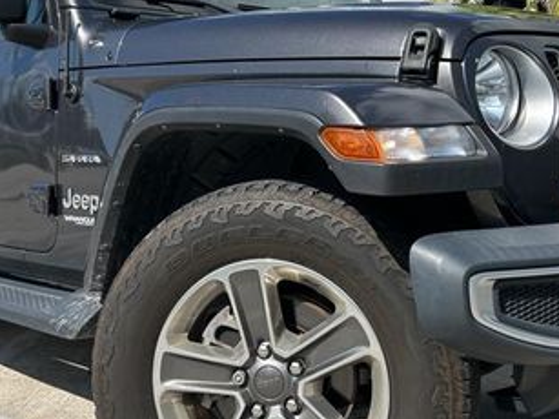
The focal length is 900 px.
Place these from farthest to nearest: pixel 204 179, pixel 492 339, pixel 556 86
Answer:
1. pixel 204 179
2. pixel 556 86
3. pixel 492 339

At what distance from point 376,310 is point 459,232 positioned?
0.27 m

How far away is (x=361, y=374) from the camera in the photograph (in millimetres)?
2335

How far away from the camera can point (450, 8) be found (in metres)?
2.58

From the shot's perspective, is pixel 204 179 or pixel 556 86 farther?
pixel 204 179

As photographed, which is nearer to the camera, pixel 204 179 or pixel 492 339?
pixel 492 339

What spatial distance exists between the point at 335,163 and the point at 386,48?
0.35m

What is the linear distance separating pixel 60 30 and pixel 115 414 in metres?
1.30

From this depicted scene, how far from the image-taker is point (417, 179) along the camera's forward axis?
2019 millimetres

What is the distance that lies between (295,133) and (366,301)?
0.44 meters

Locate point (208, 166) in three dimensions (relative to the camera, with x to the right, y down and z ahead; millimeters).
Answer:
(-216, -131, 2732)

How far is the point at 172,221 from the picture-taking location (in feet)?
7.78

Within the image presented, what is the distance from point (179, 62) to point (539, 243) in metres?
1.13

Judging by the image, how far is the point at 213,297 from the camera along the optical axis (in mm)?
2373

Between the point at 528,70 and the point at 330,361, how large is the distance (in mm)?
907

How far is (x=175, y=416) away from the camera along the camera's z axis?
2.41 m

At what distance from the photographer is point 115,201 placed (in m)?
2.62

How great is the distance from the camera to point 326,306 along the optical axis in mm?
2351

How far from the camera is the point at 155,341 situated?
2369mm

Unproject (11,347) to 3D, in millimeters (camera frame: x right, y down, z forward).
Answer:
(-1423, 727, 4867)

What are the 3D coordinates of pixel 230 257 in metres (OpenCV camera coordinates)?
(-0.12, 0.12, 2.28)

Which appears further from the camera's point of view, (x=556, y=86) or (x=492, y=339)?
(x=556, y=86)

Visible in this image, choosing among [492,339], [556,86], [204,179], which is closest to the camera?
[492,339]
